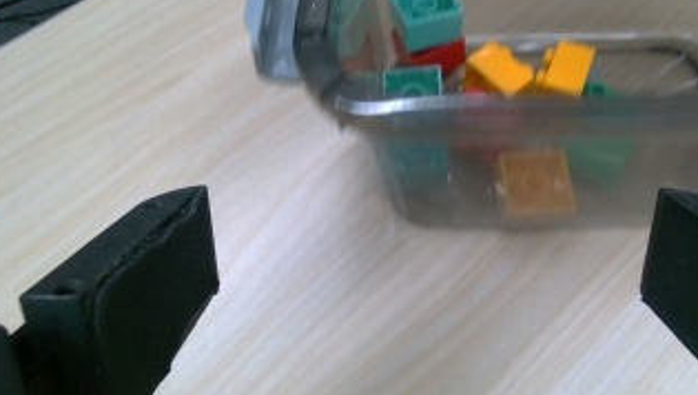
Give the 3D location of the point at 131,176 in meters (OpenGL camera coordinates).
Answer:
(-0.125, 0.012, -0.289)

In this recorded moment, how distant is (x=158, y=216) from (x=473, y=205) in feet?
0.526

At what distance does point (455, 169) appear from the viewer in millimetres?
178

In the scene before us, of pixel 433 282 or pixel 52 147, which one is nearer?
pixel 433 282

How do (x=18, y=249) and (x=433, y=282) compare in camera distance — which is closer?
(x=433, y=282)

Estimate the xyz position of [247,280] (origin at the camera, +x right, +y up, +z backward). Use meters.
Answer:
(-0.051, -0.042, -0.252)

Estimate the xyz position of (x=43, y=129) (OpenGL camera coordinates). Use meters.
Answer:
(-0.190, 0.042, -0.313)

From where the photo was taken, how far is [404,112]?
0.422 feet

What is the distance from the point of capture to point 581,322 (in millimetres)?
220

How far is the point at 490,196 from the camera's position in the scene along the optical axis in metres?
0.205

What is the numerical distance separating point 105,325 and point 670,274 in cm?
9.3

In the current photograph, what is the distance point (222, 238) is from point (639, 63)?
262 mm

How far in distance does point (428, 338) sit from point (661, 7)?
0.256 meters

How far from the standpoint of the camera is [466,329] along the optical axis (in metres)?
0.227

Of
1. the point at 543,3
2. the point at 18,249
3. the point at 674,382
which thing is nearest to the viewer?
the point at 674,382

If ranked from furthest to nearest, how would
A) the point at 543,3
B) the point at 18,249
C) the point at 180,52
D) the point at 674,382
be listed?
1. the point at 180,52
2. the point at 543,3
3. the point at 18,249
4. the point at 674,382

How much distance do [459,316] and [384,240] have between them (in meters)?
0.053

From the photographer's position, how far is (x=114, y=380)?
66mm

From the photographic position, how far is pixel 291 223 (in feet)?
0.862

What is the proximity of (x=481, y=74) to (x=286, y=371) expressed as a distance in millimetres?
175

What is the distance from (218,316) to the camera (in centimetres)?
24.7

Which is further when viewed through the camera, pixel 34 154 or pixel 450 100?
pixel 34 154

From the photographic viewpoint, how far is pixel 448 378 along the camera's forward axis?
21.9 centimetres
